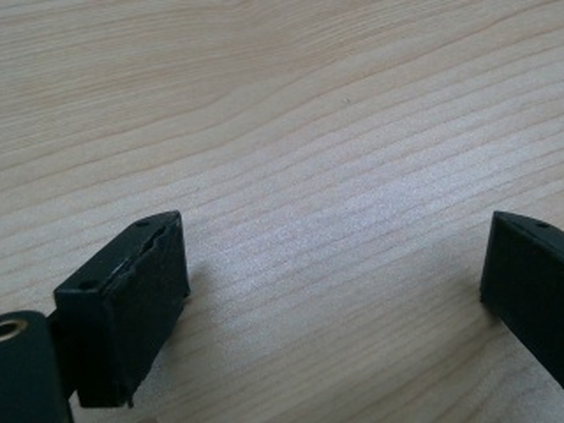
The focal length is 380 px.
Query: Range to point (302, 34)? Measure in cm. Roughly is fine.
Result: 15
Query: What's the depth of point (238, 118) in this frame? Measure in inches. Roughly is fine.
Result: 5
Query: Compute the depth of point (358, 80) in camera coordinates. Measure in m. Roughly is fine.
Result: 0.14
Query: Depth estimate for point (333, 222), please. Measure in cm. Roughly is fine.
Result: 11
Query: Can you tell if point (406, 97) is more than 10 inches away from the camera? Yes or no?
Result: No.
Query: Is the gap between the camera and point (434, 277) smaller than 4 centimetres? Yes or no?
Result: No.
